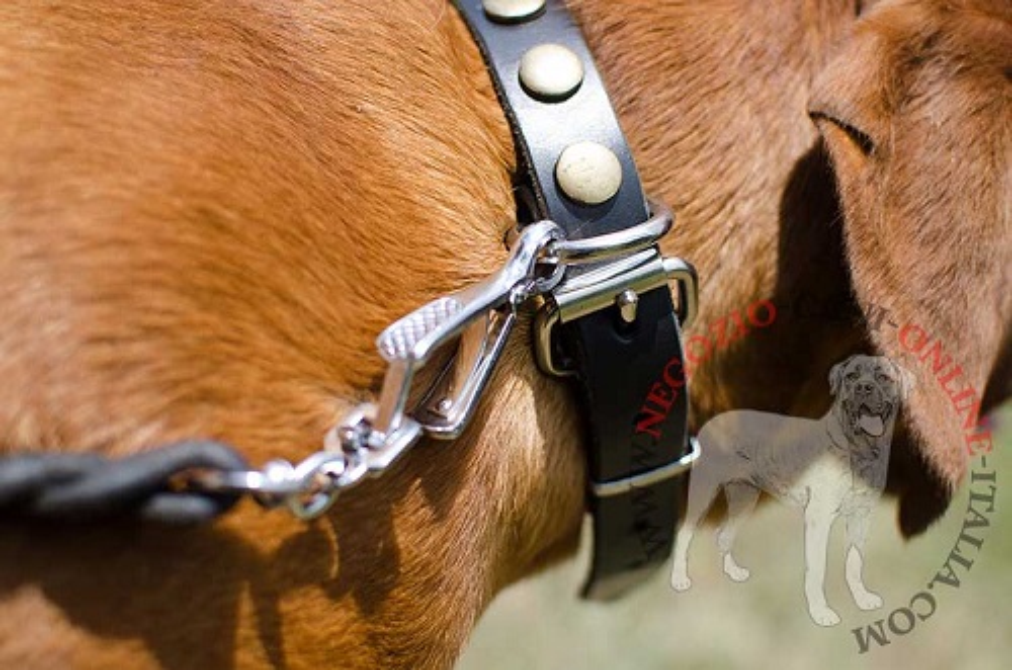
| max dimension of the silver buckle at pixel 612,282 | 39mm |
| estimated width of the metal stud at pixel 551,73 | 14mm |
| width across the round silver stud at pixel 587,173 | 15mm |
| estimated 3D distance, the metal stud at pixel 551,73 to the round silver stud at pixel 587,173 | 26mm |
